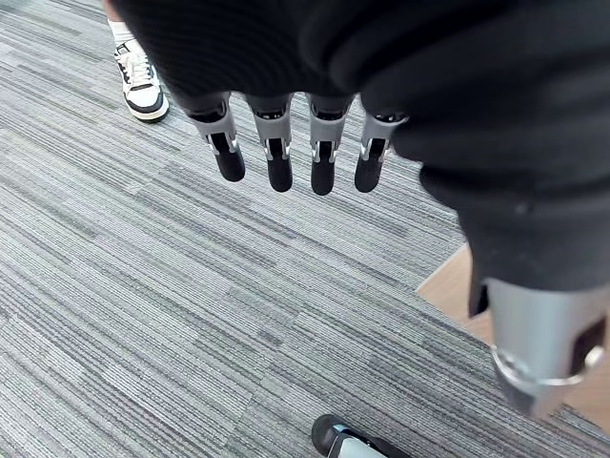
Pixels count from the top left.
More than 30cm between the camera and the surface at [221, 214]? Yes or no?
Yes
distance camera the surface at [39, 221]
62.6cm
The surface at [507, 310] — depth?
5.9cm
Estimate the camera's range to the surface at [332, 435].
43.4cm
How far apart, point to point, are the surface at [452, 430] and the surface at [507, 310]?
54.4cm
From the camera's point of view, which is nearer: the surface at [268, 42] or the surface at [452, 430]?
The surface at [268, 42]
